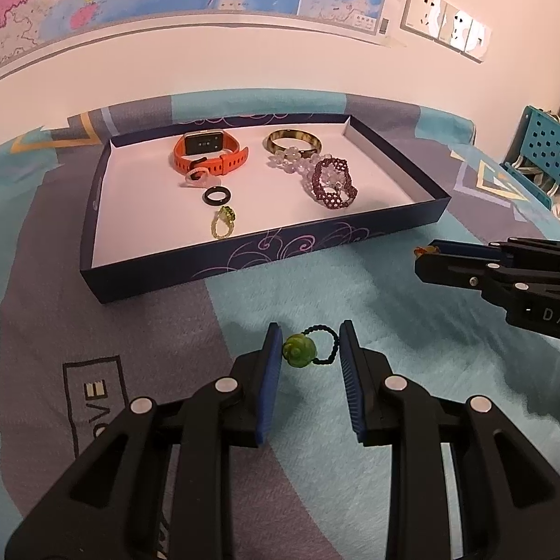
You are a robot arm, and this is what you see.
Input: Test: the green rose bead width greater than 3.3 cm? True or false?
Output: False.
